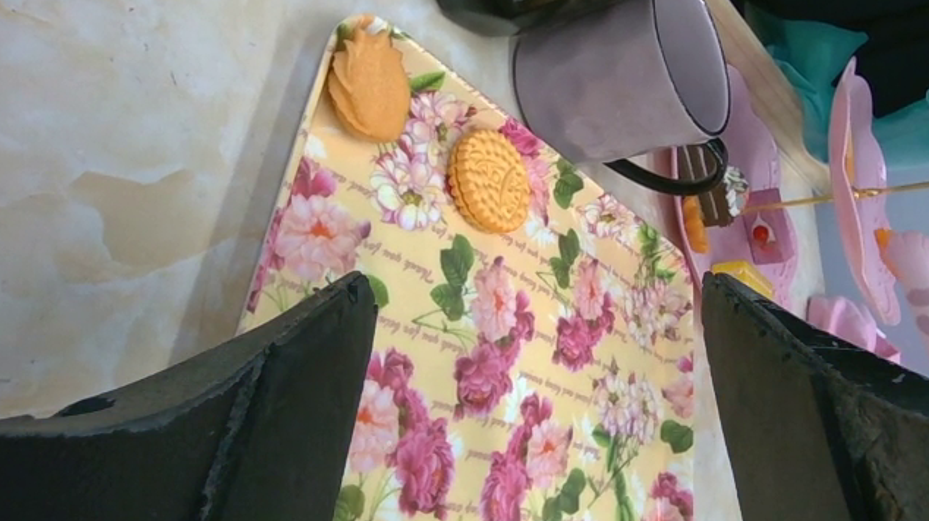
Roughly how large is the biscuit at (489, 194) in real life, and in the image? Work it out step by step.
Physical span ~ 4.7 cm
Edges: (489, 130), (489, 231)
Span in pixels = 231 - 130 = 101 px
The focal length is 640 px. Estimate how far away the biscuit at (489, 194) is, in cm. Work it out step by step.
Distance from the camera = focal length * physical span / span in pixels = 640 * 4.7 / 101 = 29.8 cm
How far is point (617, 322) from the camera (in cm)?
36.5
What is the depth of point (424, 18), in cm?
28.8
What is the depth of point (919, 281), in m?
0.455
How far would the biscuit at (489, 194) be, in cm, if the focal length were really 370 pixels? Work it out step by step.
Distance from the camera = focal length * physical span / span in pixels = 370 * 4.7 / 101 = 17.2 cm
